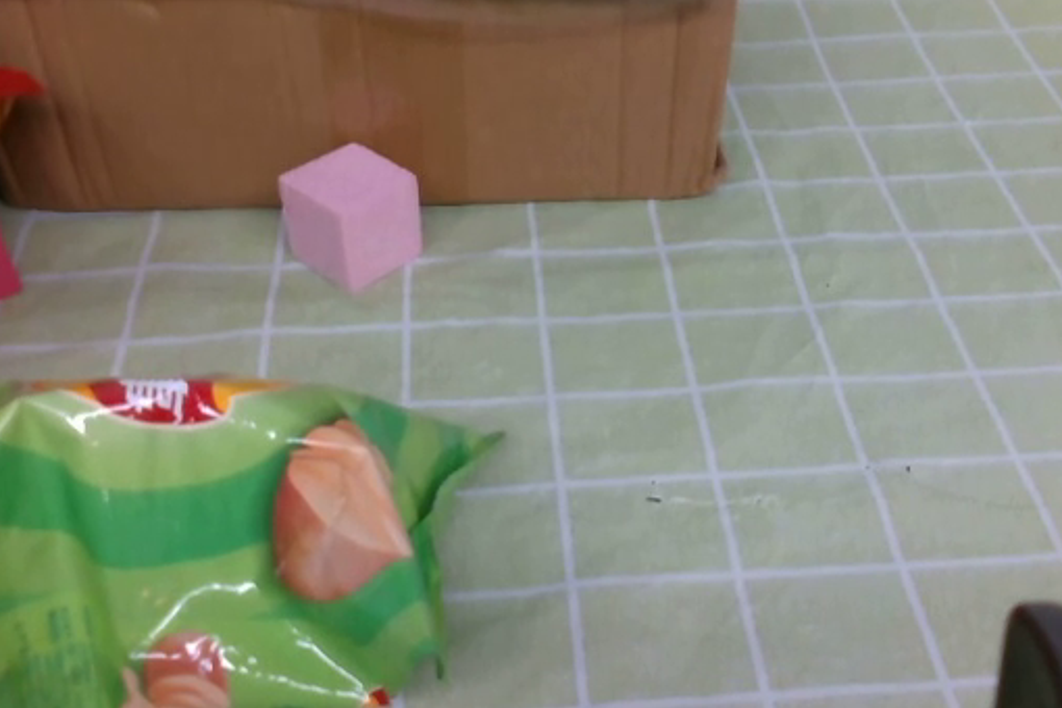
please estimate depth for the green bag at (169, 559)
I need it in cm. 30 cm.
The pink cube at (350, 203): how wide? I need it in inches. 2 in.
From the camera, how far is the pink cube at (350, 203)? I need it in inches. 18 in.
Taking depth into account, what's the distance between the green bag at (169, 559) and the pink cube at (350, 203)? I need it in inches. 7 in.
